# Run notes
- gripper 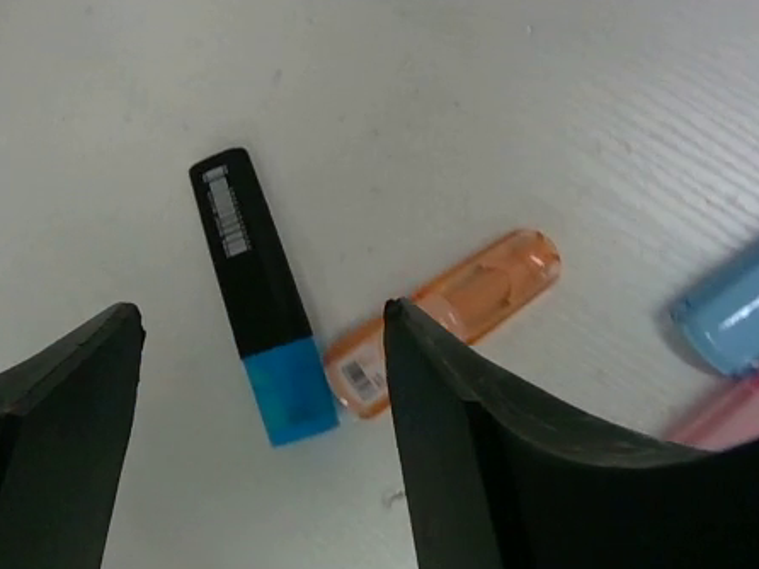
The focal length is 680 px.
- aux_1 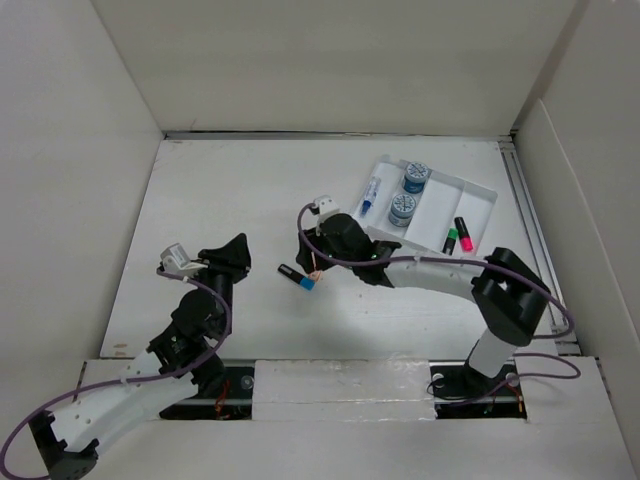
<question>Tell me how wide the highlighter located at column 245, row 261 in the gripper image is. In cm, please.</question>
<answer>I'd estimate 2.6 cm.</answer>
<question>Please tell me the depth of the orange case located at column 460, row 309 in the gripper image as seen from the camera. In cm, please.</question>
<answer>About 21.2 cm from the camera.</answer>
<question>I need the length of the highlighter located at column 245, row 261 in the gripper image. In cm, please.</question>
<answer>Around 10.4 cm long.</answer>
